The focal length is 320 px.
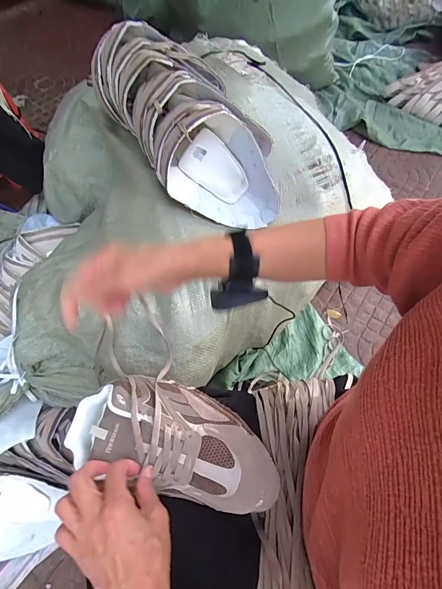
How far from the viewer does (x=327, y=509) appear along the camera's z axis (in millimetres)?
286

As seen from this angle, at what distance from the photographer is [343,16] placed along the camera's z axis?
140.9 centimetres

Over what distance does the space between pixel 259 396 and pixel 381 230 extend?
27.3cm

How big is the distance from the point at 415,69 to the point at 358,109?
0.543 metres

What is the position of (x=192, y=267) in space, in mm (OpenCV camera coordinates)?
(-31, -30, 350)

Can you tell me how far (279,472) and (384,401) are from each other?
0.684 ft

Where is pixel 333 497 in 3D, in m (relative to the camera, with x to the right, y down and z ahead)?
(0.100, 0.179, 0.280)

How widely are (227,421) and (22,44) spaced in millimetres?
1768

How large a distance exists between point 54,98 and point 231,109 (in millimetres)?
1047

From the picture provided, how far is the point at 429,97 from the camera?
49.96 inches

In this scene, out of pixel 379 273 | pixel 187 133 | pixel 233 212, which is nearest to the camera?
pixel 379 273

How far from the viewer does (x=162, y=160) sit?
0.542 metres

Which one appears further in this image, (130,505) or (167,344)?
(167,344)

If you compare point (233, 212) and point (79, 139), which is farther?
point (79, 139)

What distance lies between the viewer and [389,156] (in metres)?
1.289

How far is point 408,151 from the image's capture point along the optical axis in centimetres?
129.9

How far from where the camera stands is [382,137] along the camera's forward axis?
4.297 ft

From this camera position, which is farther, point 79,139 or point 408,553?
point 79,139

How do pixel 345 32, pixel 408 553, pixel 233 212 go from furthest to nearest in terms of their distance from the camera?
pixel 345 32 → pixel 233 212 → pixel 408 553

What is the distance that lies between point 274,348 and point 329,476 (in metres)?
0.563

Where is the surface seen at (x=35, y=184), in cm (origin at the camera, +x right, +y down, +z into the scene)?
(-52.2, -31.0, 89.0)

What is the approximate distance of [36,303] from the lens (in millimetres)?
563

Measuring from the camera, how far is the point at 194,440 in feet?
1.256
